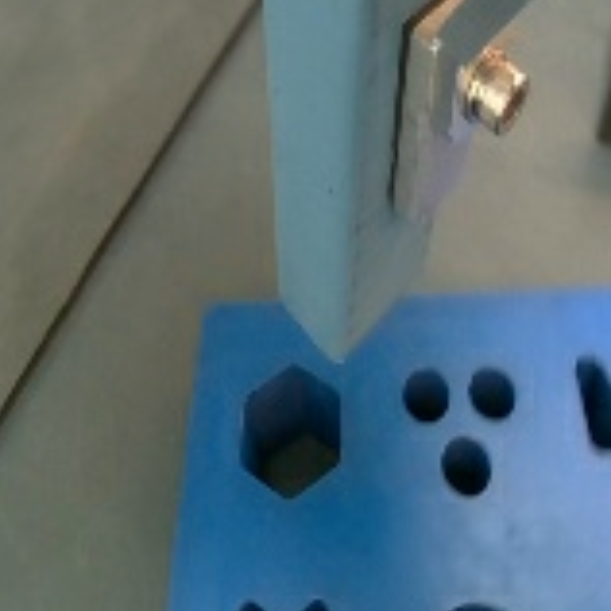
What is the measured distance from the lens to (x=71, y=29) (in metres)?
0.35

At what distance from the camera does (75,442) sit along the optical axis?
1.014 feet

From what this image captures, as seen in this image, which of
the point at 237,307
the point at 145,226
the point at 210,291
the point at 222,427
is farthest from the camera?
the point at 145,226

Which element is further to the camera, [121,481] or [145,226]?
[145,226]

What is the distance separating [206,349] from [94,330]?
0.10 meters

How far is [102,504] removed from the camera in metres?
0.29

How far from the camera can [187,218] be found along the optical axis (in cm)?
36.5

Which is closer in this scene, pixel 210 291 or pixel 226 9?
pixel 210 291

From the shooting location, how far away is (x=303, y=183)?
5.70 inches

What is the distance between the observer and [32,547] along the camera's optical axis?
288 mm

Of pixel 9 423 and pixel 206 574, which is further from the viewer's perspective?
pixel 9 423

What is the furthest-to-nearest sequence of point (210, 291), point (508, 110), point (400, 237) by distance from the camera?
point (210, 291) > point (400, 237) > point (508, 110)

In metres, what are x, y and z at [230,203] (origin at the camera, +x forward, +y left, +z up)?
(0.367, 0.045, 0.047)

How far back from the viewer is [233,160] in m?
0.38

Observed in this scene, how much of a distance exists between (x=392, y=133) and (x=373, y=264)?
32 mm

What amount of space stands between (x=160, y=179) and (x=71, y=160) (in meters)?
0.05

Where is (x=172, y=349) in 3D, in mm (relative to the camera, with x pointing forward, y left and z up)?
(326, 70, -17)

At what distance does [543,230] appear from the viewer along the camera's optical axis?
33.6 centimetres

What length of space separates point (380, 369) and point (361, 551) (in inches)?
2.23

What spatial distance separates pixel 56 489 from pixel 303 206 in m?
0.21

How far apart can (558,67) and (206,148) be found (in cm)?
23.7

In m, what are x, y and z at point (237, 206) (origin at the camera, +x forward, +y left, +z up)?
(0.365, 0.040, 0.045)

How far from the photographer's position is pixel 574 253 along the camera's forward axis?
0.33 m
